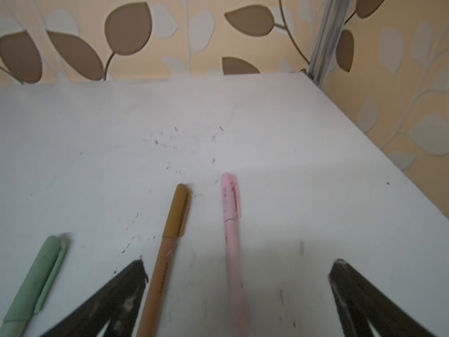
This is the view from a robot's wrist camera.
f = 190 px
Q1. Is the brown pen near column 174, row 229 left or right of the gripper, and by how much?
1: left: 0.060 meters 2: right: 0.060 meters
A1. 1: left: 0.060 meters

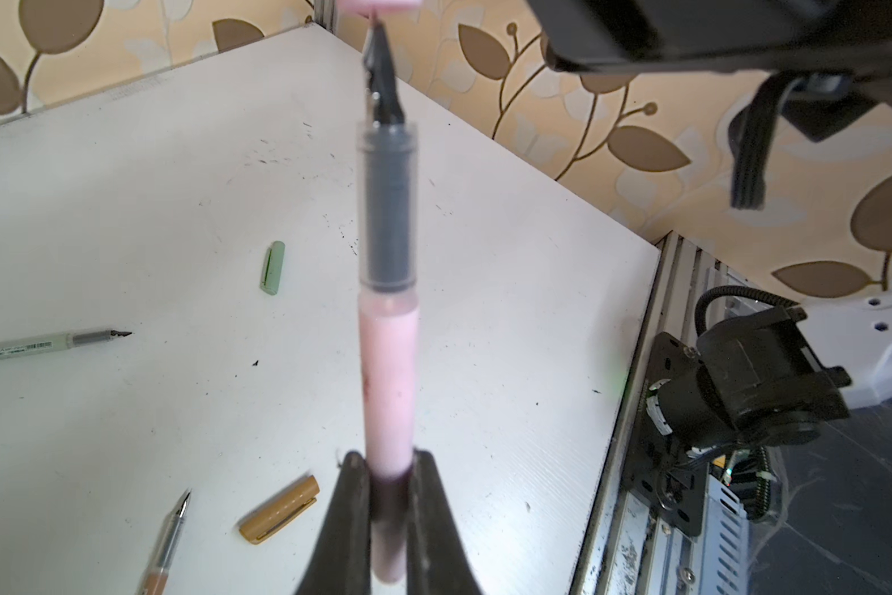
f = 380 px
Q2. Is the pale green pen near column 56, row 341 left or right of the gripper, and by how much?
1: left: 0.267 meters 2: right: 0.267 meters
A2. 1: left: 0.267 meters

